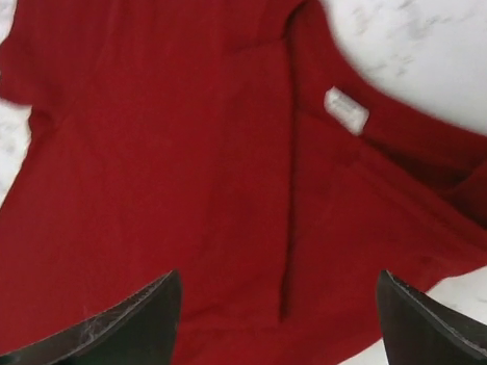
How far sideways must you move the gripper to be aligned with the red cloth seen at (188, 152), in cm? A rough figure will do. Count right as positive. -7
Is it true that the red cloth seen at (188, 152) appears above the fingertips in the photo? yes
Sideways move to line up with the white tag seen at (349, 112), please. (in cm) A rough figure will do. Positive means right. 4
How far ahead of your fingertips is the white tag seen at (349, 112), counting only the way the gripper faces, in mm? 131
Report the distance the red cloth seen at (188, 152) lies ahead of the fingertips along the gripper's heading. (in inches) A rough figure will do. 6
